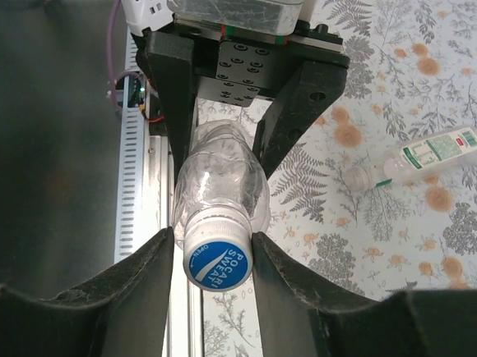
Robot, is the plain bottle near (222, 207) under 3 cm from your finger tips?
Yes

